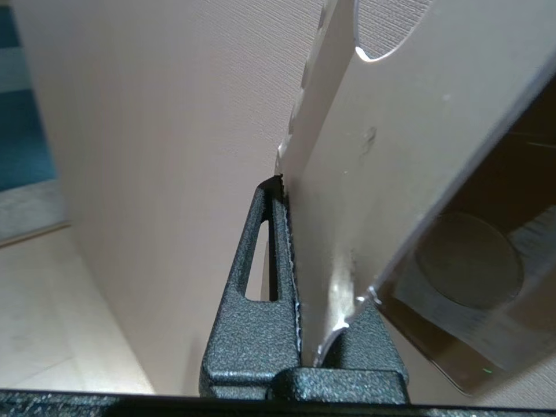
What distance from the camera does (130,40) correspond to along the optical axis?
0.990 feet

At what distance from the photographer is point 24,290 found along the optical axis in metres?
0.991

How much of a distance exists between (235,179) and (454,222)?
15.0 cm

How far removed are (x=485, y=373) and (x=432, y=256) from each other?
0.158ft

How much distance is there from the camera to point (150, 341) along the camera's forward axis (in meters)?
0.683

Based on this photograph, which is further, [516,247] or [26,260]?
[26,260]

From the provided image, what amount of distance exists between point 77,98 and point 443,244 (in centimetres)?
53.6

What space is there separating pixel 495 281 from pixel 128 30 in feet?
1.024

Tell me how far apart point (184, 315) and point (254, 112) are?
0.321 m

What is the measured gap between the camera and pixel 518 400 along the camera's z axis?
0.145 metres

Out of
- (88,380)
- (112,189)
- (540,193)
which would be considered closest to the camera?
(540,193)

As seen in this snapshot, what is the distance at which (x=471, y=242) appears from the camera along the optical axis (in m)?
0.122

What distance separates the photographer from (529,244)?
11.0 centimetres

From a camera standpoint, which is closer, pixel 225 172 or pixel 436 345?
pixel 436 345

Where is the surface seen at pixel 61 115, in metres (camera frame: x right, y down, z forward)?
(-0.393, -0.169, 0.645)

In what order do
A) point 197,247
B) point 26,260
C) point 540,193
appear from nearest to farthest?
1. point 540,193
2. point 197,247
3. point 26,260

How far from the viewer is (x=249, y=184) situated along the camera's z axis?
235mm

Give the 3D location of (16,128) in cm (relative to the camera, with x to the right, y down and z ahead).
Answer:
(-108.0, -33.2, 145.0)

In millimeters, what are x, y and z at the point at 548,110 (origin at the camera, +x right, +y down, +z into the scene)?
(68, -25, 98)

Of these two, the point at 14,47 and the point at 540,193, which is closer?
the point at 540,193

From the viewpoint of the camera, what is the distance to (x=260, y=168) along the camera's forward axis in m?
0.220

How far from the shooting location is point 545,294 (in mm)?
112

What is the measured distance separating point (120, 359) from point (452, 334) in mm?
976
